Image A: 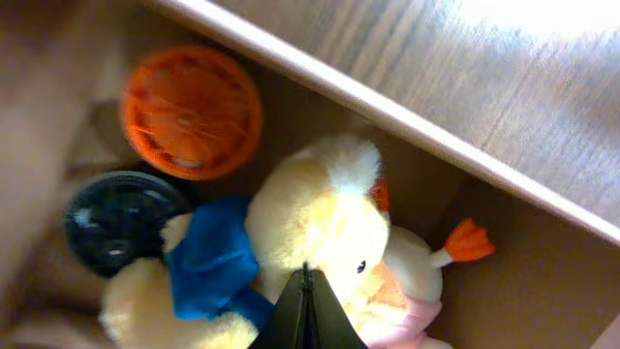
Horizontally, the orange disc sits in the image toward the left.
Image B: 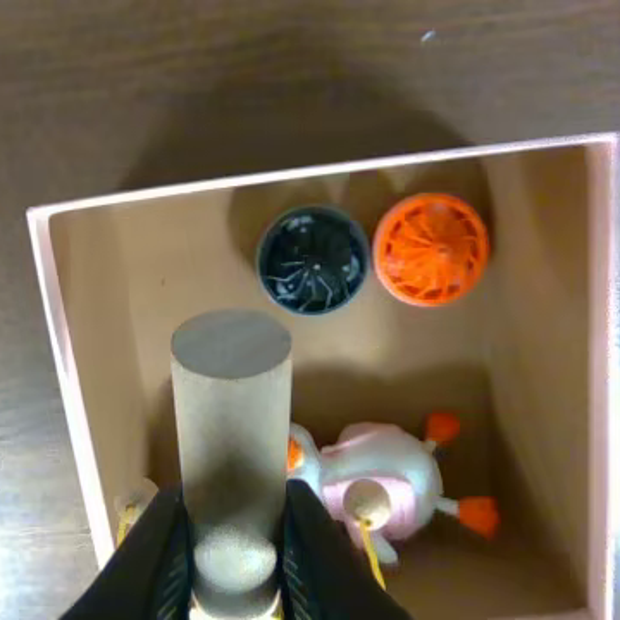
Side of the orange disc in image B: right.
